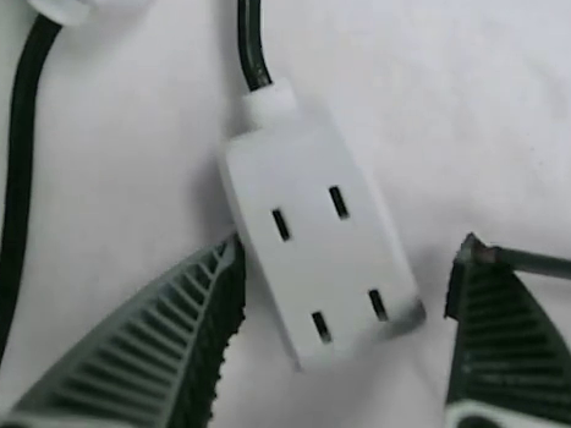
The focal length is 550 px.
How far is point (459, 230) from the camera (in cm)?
13.1
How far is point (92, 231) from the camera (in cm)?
13.0
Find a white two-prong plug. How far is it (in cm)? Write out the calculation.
Position in the image: (314, 224)
Endpoints: (257, 90), (366, 345)
Size in the image = √((366 − 257)² + (345 − 90)²) = 277 px
Physical size ≈ 5.8 cm
Distance = focal length × physical size ÷ size in the image = 550 × 5.8 ÷ 277 = 11.5 cm
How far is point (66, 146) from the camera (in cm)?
12.7
